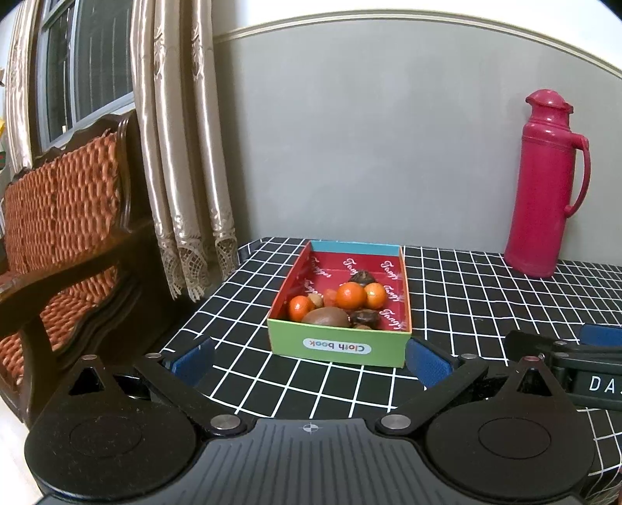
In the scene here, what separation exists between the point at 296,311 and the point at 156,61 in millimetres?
633

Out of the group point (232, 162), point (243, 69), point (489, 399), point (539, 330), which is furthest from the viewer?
point (232, 162)

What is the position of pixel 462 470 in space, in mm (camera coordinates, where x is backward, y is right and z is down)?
(-40, 29, 39)

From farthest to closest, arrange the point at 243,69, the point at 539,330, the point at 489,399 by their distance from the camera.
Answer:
the point at 243,69
the point at 539,330
the point at 489,399

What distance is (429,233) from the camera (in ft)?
2.132

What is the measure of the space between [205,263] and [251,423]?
2.308 ft

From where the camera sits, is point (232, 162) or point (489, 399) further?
point (232, 162)

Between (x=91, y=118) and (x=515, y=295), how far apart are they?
1.559 m

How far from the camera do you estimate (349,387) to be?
31.0 centimetres

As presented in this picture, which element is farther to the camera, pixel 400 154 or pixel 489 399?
pixel 400 154

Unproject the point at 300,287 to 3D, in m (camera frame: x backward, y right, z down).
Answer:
(-0.480, -0.016, 0.032)

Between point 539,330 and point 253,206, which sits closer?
point 539,330

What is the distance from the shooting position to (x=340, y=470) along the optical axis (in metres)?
0.046

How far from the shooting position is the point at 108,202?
0.662 m

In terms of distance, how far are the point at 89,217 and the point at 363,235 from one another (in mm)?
816

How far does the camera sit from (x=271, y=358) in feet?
1.175

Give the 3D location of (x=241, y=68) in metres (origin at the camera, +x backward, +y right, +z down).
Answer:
(-0.591, -0.172, -0.504)

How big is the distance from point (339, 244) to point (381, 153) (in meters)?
0.252

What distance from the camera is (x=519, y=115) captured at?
0.454 m

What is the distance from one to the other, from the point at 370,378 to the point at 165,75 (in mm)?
708

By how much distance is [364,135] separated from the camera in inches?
23.51

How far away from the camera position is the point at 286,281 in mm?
410

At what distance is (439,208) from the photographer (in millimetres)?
616
